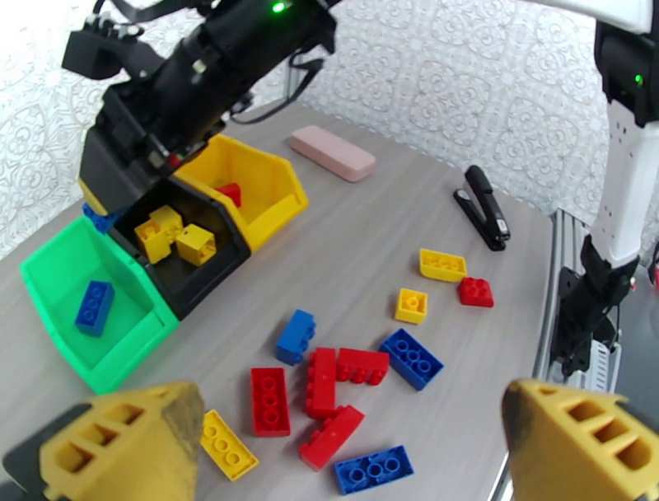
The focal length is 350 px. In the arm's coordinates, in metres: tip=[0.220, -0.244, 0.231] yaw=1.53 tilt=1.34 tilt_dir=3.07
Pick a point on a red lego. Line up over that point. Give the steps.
Red lego: pixel (328, 439)
Spot straight below the gripper: (309, 490)
Gap right in the image ≈ 0.012 m
Gap up in the image ≈ 0.045 m
Image right, in the arm's axes = (cos(yaw), sin(yaw)) = (cos(1.53), sin(1.53)) = (0.041, 0.999)
Image up, in the arm's axes = (-sin(yaw), cos(yaw)) = (-0.999, 0.041)
Move = gap right × image right + gap up × image up = 0.012 × (0.041, 0.999) + 0.045 × (-0.999, 0.041) = (-0.044, 0.014) m
Target = tip + move = (0.220, -0.244) + (-0.044, 0.014) = (0.176, -0.230) m
Distance to move = √((-0.044)² + 0.014²) = 0.046 m
Lined up before moving (within 0.02 m)? 0.046 ≥ 0.02, so no
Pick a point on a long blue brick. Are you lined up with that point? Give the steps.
Long blue brick: pixel (298, 333)
Spot straight below the gripper: (309, 490)
Gap right in the image ≈ -0.020 m
Gap up in the image ≈ 0.148 m
Image right, in the arm's axes = (cos(yaw), sin(yaw)) = (cos(1.53), sin(1.53)) = (0.041, 0.999)
Image up, in the arm's axes = (-sin(yaw), cos(yaw)) = (-0.999, 0.041)
Move = gap right × image right + gap up × image up = -0.020 × (0.041, 0.999) + 0.148 × (-0.999, 0.041) = (-0.149, -0.014) m
Target = tip + move = (0.220, -0.244) + (-0.149, -0.014) = (0.071, -0.258) m
Distance to move = √((-0.149)² + (-0.014)²) = 0.150 m
Lined up (within 0.02 m)? 0.150 ≥ 0.02, so no
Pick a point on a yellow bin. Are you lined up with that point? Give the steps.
Yellow bin: pixel (257, 169)
Spot straight below the gripper: (309, 490)
Gap right in the image ≈ -0.106 m
Gap up in the image ≈ 0.386 m
Image right, in the arm's axes = (cos(yaw), sin(yaw)) = (cos(1.53), sin(1.53)) = (0.041, 0.999)
Image up, in the arm's axes = (-sin(yaw), cos(yaw)) = (-0.999, 0.041)
Move = gap right × image right + gap up × image up = -0.106 × (0.041, 0.999) + 0.386 × (-0.999, 0.041) = (-0.390, -0.090) m
Target = tip + move = (0.220, -0.244) + (-0.390, -0.090) = (-0.170, -0.334) m
Distance to move = √((-0.390)² + (-0.090)²) = 0.400 m
Lined up (within 0.02 m)? 0.400 ≥ 0.02, so no
